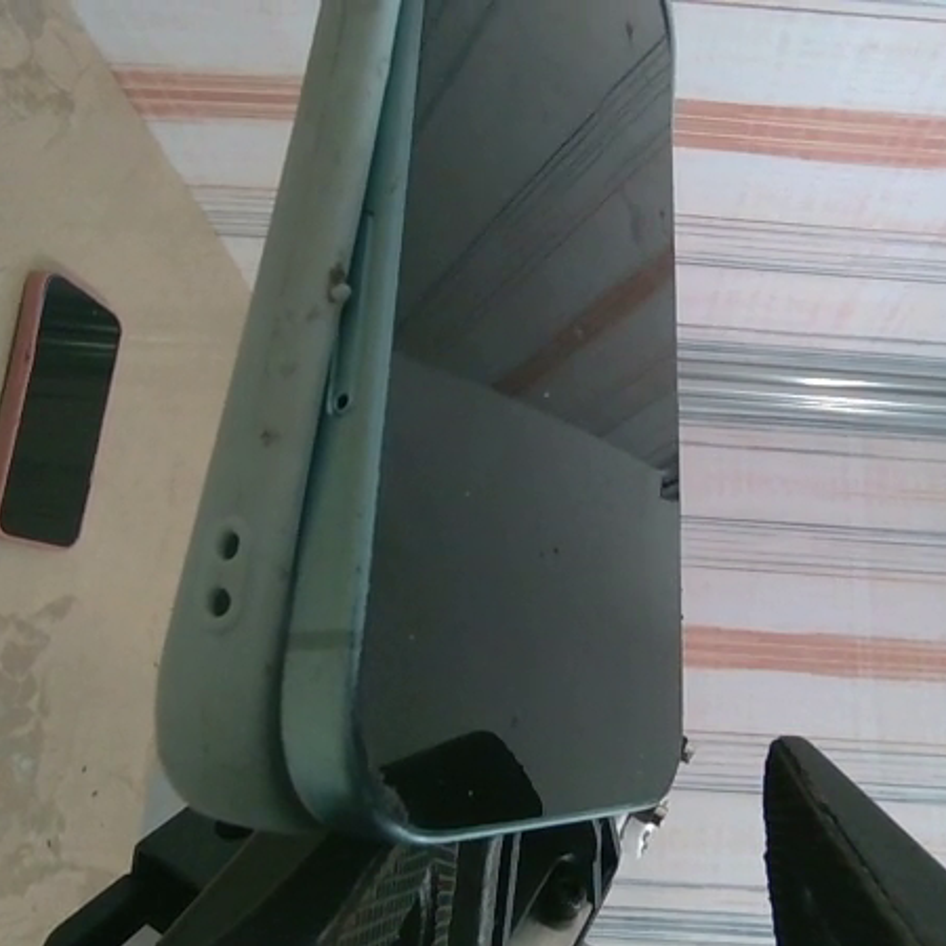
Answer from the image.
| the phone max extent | 15 cm |
